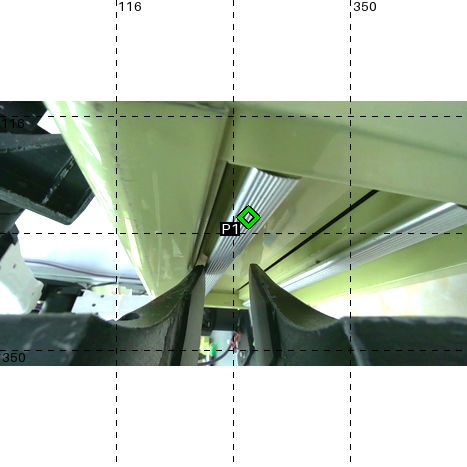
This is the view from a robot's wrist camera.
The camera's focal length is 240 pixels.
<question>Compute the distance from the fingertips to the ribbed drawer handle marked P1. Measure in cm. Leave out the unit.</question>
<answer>6.6</answer>
